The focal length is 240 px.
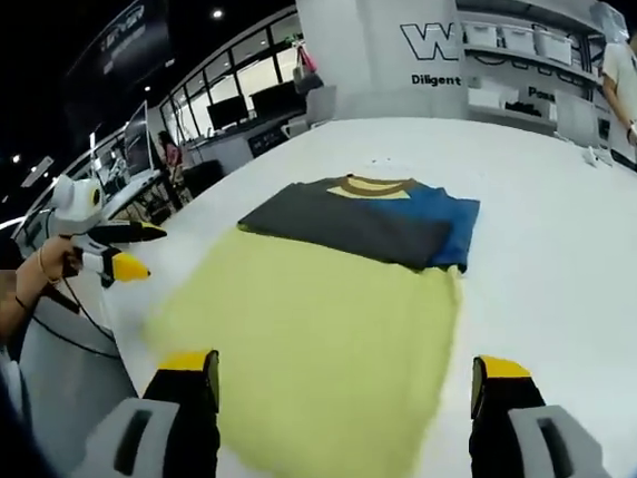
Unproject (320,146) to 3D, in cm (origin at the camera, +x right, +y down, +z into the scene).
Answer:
(0.1, -29.7, 71.3)

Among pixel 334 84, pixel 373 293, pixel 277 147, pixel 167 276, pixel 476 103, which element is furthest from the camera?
pixel 334 84

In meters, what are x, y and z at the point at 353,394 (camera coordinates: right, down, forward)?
(0.024, 0.115, 0.145)

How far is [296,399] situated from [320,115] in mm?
2364

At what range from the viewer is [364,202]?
1.156 feet

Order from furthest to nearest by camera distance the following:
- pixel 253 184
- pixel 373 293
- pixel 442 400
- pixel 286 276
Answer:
1. pixel 253 184
2. pixel 286 276
3. pixel 373 293
4. pixel 442 400

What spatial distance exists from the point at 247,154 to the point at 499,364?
7.555 feet

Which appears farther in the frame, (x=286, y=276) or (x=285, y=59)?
(x=285, y=59)

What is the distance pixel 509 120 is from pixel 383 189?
87.10 inches

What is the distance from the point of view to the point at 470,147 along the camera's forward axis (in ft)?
1.57

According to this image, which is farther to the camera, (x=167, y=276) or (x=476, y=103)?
(x=476, y=103)

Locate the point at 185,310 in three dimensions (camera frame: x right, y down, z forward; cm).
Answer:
(-17.9, 9.1, 26.5)

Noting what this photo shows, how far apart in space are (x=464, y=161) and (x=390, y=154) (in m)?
0.18

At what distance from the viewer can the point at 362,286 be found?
0.749 feet

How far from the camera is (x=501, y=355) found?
126 mm

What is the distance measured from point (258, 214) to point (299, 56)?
258.5 cm

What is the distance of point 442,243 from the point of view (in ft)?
0.76

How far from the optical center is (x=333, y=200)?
14.91 inches

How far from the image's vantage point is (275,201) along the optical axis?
1.367 feet

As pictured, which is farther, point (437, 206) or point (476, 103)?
point (476, 103)

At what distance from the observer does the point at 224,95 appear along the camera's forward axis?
12.103 feet

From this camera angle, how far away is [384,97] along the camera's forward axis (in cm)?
98.2

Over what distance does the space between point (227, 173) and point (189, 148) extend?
2.338 ft
